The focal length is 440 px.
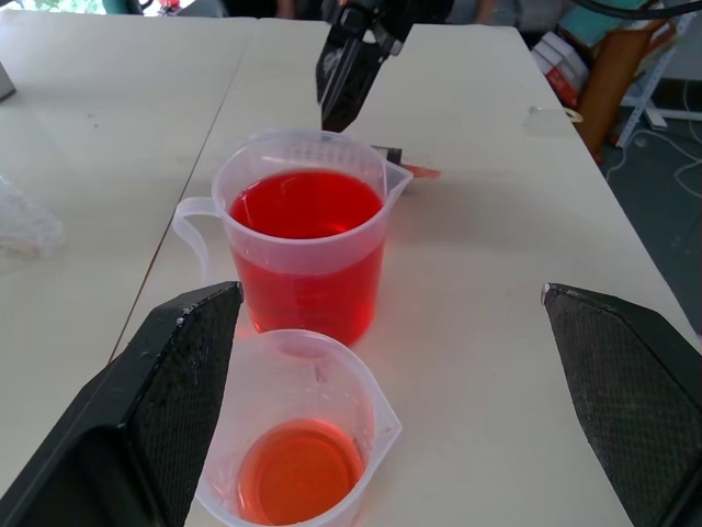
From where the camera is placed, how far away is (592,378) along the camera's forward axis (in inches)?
3.20

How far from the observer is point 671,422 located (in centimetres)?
6.1

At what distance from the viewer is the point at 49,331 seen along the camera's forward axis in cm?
26.6

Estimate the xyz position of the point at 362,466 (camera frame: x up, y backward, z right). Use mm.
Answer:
(-98, -210, 5)

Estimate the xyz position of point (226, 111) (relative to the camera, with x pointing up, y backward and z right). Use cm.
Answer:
(15.9, -44.2, -12.9)

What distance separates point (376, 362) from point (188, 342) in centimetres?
20.0

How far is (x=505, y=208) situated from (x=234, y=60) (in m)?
0.38

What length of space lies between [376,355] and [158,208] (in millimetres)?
211

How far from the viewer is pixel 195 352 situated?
0.07 m

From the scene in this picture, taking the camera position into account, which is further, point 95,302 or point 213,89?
point 213,89

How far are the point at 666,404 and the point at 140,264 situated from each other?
0.31 meters

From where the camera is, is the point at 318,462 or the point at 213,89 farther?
the point at 213,89

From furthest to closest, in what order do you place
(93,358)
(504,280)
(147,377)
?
(504,280), (93,358), (147,377)

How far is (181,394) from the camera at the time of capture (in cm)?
6.7

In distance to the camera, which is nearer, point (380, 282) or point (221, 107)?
point (380, 282)

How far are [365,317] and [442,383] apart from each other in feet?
0.20

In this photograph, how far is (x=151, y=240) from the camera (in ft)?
1.04

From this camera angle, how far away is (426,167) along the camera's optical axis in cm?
39.0

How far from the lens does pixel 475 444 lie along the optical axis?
9.00 inches

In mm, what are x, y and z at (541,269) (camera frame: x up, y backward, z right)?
(-3, -316, 139)

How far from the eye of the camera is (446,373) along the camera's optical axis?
0.26 metres

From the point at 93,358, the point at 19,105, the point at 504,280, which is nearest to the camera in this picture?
the point at 93,358

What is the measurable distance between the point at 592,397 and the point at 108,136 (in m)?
0.45
